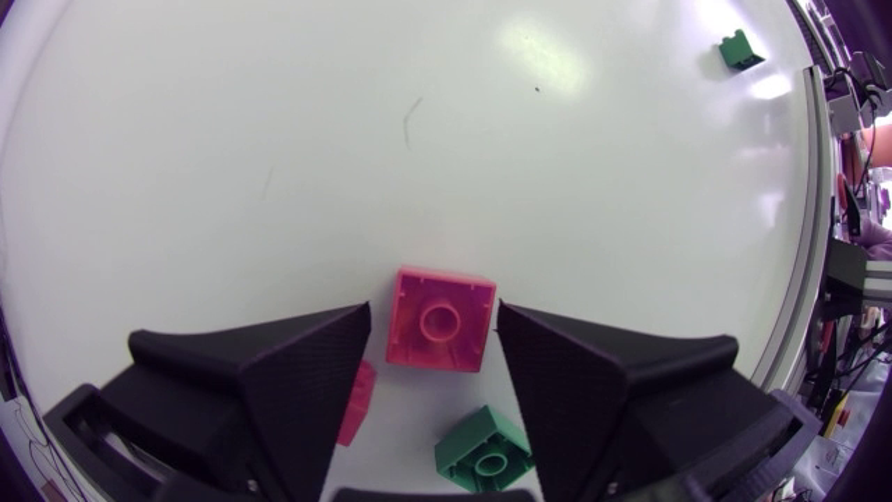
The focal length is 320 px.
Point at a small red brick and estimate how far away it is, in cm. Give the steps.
Location: (442, 320)
Endpoints: (390, 314), (488, 330)
Apparent span = sqrt((488 - 390)^2 + (330 - 314)^2) = 99 px
Real span: about 3.3 cm
Distance from the camera = focal length * real span / apparent span = 320 * 3.3 / 99 = 10.7 cm
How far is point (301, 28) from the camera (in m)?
0.119
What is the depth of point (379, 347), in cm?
11.8
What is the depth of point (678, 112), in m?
0.129
